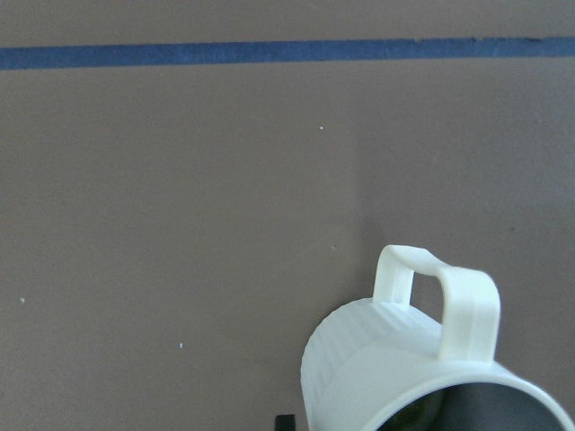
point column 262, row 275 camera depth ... 8.3 in
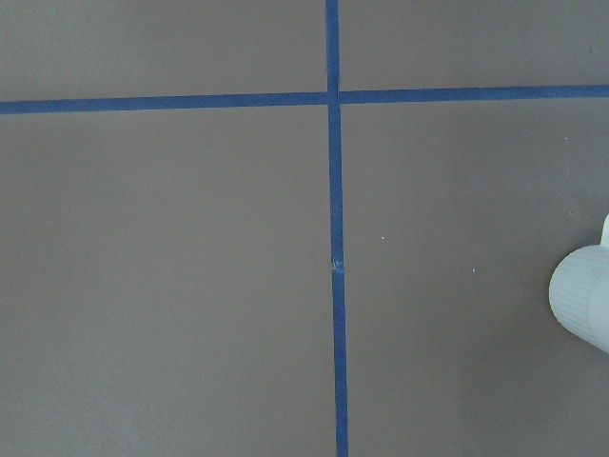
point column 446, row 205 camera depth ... 13.9 in
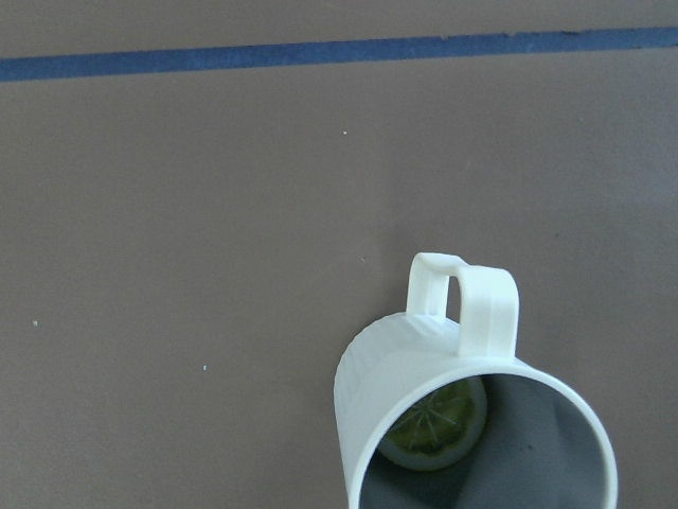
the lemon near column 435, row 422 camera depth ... 8.8 in
